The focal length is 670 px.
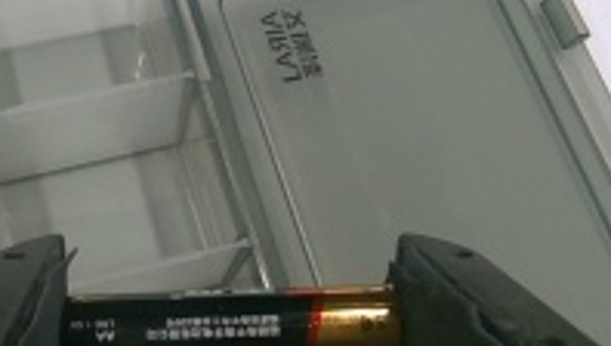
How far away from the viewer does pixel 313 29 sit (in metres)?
0.231

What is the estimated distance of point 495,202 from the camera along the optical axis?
23.5 centimetres

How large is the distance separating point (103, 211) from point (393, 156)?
0.315ft

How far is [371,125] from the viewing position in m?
0.231

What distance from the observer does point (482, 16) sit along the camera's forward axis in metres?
0.261

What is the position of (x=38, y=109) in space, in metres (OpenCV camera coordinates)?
(-0.068, -0.017, 0.165)

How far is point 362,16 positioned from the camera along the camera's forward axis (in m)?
0.241

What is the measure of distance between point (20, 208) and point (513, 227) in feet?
0.517

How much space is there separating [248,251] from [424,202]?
80 millimetres

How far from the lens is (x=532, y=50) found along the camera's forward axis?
26.0 centimetres

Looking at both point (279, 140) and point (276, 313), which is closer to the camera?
point (276, 313)

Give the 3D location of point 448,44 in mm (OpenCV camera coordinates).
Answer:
(48, -44, 253)

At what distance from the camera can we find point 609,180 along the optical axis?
24.7 cm

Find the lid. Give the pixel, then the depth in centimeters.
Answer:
[427,180], 23.1 centimeters

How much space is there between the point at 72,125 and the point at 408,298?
0.398ft

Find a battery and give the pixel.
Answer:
[229, 335]

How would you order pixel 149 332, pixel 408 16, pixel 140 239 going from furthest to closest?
pixel 408 16, pixel 140 239, pixel 149 332

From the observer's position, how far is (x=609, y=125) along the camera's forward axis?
10.03 inches

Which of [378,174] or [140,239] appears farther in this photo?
[378,174]
